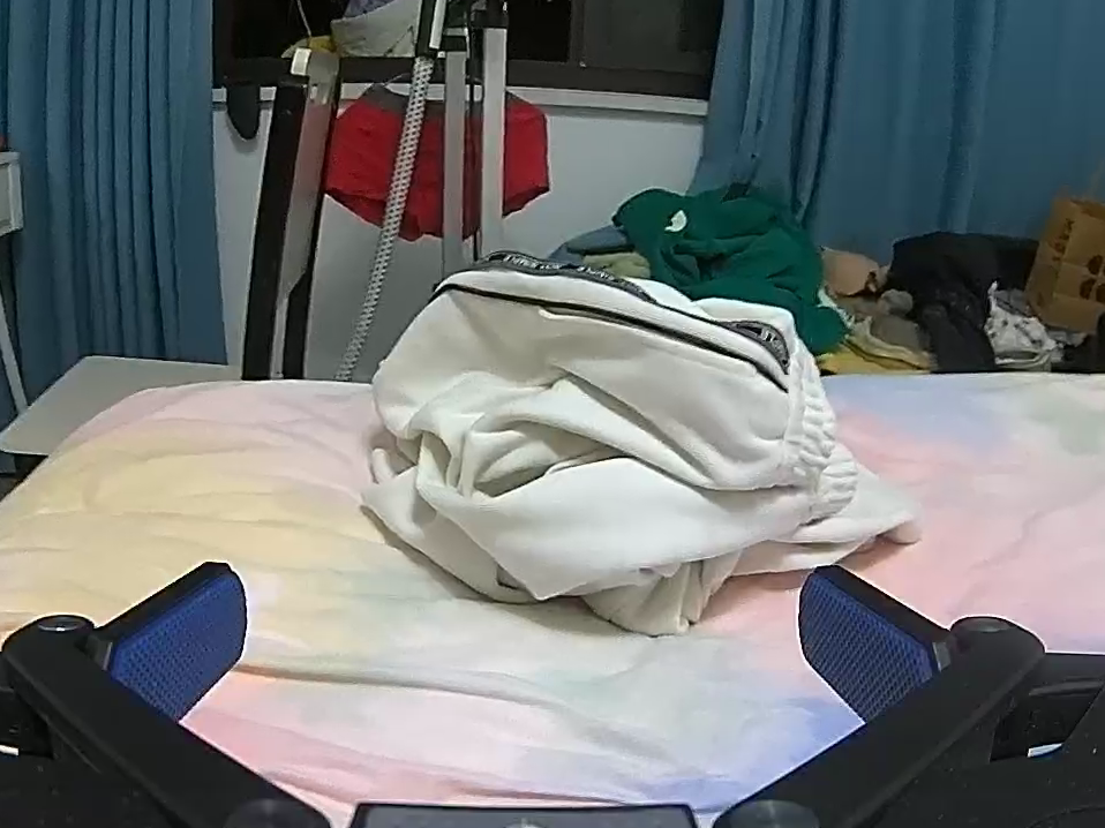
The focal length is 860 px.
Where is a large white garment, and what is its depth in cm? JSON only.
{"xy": [589, 435], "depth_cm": 47.0}
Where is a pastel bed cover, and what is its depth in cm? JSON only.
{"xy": [378, 684], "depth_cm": 37.8}
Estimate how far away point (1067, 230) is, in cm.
167.3
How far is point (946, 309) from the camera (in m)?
1.431
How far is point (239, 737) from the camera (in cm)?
31.6
